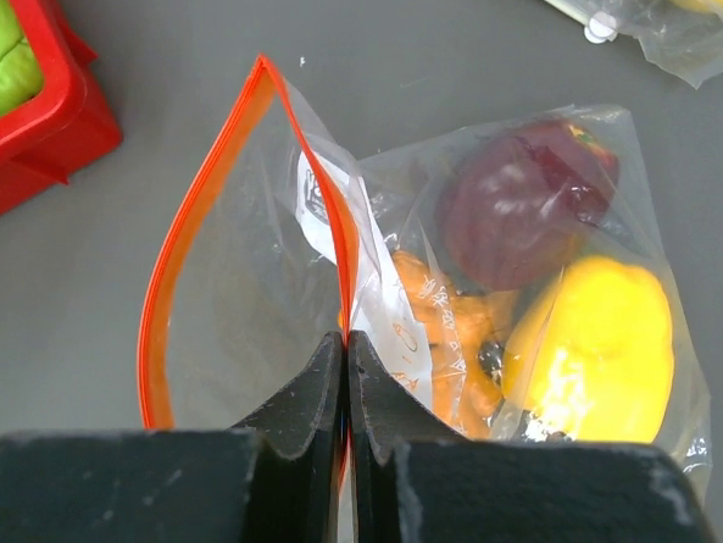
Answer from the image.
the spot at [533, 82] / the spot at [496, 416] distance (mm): 199
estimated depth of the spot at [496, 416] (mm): 237
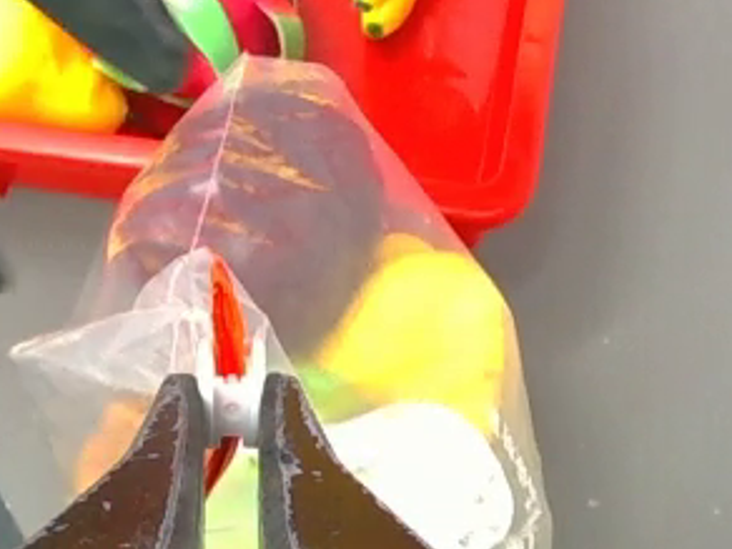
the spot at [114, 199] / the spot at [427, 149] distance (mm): 145
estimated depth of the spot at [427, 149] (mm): 448
